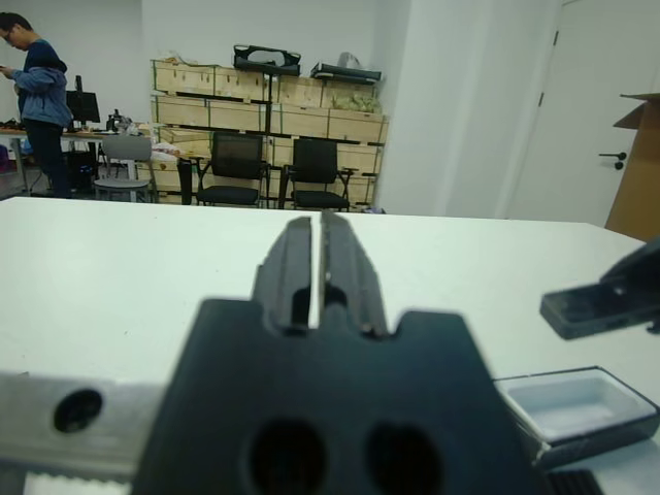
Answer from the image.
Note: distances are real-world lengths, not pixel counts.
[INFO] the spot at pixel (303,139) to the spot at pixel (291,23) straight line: 1.21 m
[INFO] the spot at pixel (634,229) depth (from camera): 1.45 m
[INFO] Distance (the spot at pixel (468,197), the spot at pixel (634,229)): 1.25 m
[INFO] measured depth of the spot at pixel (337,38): 2.82 m
